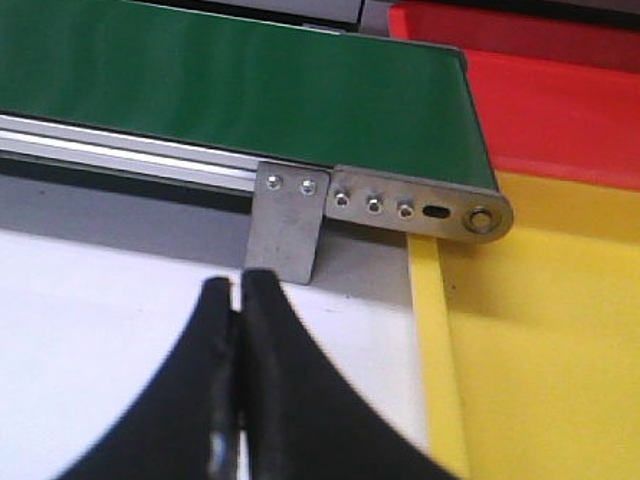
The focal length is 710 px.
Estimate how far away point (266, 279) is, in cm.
11.1
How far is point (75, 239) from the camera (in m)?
0.365
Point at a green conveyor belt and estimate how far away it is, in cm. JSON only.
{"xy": [15, 48], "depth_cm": 38.7}
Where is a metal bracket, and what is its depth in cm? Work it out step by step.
Pixel: (289, 194)
Opposite edges: (252, 217), (320, 228)
Span in the image = sqrt((320 - 252)^2 + (228 - 217)^2) = 69 px
Actual span: about 3.2 cm
Distance from the camera = focal length * actual span / span in the image = 710 * 3.2 / 69 = 32.9 cm
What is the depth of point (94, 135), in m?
0.327
